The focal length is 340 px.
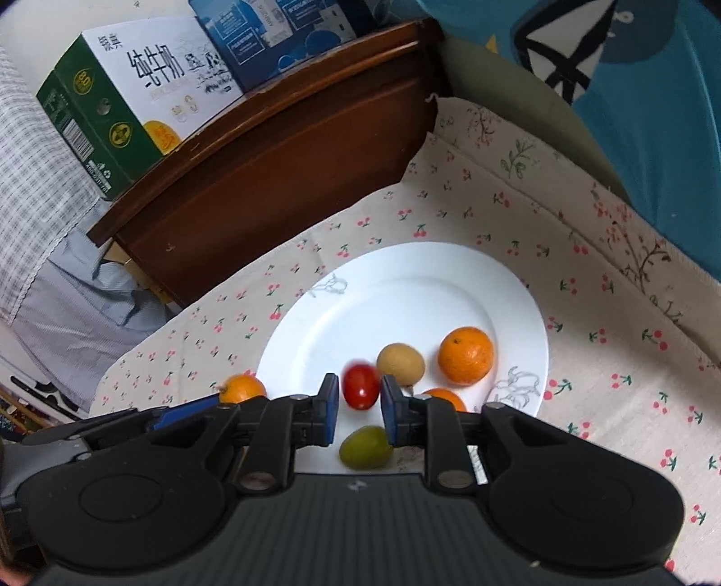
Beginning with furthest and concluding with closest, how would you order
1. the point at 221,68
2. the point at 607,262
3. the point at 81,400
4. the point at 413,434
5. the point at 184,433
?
1. the point at 81,400
2. the point at 221,68
3. the point at 607,262
4. the point at 413,434
5. the point at 184,433

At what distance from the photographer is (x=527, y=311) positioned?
0.187 meters

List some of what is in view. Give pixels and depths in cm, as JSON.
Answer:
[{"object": "glossy white plate", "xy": [451, 271], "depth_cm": 23.9}, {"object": "polished dark wooden cabinet", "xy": [280, 162], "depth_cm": 33.9}]

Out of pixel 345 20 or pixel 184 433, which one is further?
pixel 345 20

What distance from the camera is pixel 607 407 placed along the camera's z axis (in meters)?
0.137

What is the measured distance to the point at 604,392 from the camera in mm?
143

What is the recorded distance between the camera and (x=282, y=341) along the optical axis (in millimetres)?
265

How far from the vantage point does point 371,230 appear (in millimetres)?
329

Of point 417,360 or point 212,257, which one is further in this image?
point 212,257

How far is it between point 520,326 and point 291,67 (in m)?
0.517

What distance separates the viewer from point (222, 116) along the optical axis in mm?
278

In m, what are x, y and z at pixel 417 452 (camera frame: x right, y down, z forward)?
(0.033, 0.082, 0.170)

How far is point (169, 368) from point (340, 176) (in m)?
0.293

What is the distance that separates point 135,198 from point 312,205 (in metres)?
0.218

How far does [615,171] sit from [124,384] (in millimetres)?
526

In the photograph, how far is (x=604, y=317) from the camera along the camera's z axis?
16.4 cm

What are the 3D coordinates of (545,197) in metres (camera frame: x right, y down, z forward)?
(0.128, -0.072, 0.194)

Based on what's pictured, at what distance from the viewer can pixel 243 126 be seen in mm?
289
